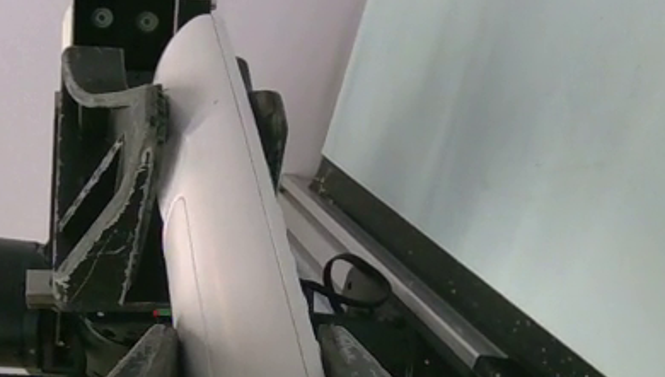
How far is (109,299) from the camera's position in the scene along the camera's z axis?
207mm

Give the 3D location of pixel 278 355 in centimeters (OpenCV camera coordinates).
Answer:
(-0.9, 2.8, 12.2)

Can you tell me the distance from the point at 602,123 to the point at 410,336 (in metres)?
0.16

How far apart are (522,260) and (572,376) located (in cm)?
6.7

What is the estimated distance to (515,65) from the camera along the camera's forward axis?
429 mm

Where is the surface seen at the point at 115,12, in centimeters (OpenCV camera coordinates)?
(-8.8, -7.0, 29.5)

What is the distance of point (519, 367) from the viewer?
1.244ft

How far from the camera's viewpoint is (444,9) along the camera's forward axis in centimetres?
51.4

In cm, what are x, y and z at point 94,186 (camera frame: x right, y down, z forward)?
(-6.8, -0.1, 20.3)

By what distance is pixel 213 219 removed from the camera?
143 millimetres

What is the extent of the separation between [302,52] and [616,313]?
0.44 meters

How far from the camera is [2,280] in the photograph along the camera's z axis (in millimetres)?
282

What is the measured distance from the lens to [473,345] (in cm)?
40.4

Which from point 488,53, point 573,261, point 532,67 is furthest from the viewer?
point 488,53

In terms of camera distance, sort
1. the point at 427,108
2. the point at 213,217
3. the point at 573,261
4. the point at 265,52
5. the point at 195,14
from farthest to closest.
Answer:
1. the point at 265,52
2. the point at 427,108
3. the point at 573,261
4. the point at 195,14
5. the point at 213,217

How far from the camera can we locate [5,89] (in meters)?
0.60

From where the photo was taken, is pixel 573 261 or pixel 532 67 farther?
pixel 532 67

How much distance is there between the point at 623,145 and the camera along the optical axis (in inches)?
13.49

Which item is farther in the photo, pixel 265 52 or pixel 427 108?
pixel 265 52

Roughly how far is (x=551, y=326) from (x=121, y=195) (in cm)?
25.0

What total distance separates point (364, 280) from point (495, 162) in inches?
5.09

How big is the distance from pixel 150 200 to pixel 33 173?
0.51 meters

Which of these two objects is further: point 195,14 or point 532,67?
point 532,67
